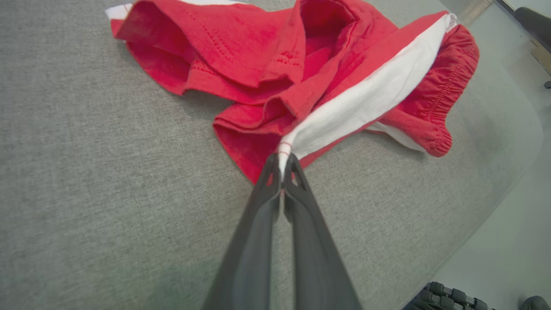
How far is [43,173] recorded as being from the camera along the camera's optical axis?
0.316ft

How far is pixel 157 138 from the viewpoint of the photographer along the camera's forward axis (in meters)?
0.12

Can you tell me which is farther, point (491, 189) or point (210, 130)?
point (491, 189)

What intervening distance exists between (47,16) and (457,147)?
0.37m

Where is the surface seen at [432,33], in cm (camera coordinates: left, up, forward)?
(-12.5, 9.2, 16.3)

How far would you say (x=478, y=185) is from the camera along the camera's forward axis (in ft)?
0.72

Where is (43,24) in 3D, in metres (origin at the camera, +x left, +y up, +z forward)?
(0.148, 0.079, 0.124)

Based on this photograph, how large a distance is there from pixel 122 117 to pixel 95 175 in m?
0.03

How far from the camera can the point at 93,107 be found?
115 mm

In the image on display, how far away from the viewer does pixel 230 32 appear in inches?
4.95

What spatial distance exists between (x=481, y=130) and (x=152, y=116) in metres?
0.36

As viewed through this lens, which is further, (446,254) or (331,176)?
(446,254)

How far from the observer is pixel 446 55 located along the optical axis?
0.579ft

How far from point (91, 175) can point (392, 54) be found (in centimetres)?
18.9

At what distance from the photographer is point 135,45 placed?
131mm

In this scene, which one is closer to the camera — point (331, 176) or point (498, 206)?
point (331, 176)

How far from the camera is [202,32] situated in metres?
0.11

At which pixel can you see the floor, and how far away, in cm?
[508, 241], 21.9 cm
